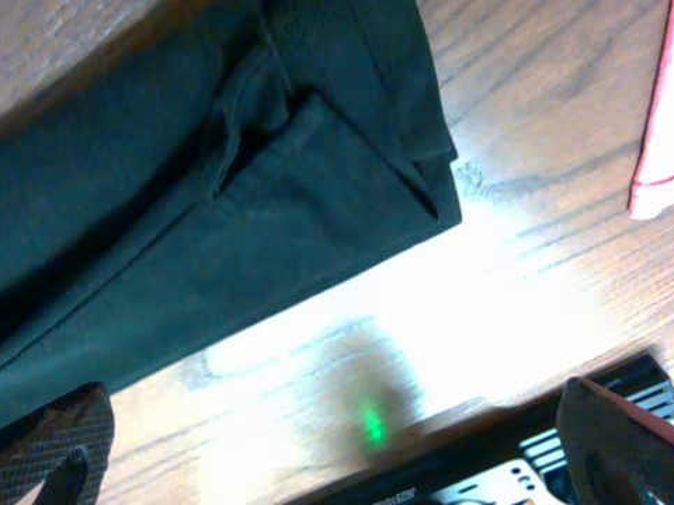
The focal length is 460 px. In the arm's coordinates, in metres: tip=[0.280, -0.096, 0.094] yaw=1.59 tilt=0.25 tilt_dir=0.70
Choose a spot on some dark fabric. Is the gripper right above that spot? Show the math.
Dark fabric: at (238, 174)
Where the gripper would land: (290, 190)
Gap right in the image ≈ -0.019 m
Gap up in the image ≈ 0.007 m
Image right, in the arm's axes = (cos(yaw), sin(yaw)) = (cos(1.59), sin(1.59)) = (-0.019, 1.000)
Image up, in the arm's axes = (-sin(yaw), cos(yaw)) = (-1.000, -0.019)
Move = gap right · image right + gap up · image up = -0.019 · (-0.019, 1.000) + 0.007 · (-1.000, -0.019) = (-0.007, -0.019) m
Target = tip + move = (0.280, -0.096) + (-0.007, -0.019) = (0.273, -0.115) m
Distance to move = √((-0.007)² + (-0.019)²) = 0.02025 m
Lined up (within 0.02 m)? 0.02025 ≥ 0.02, so no
